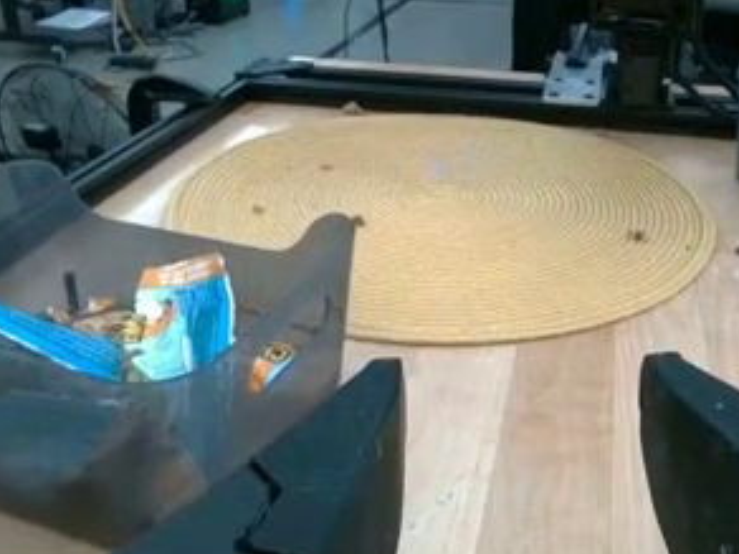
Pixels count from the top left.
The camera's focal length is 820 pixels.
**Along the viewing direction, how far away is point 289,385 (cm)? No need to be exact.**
Its depth is about 32 cm.

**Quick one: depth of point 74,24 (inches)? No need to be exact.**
Its depth is about 161 in.

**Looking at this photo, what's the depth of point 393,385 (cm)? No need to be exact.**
It's about 10 cm away.

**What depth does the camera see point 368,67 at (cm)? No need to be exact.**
Estimated at 84 cm.

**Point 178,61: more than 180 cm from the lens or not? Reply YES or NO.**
YES.

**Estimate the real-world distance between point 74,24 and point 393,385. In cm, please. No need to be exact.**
444 cm

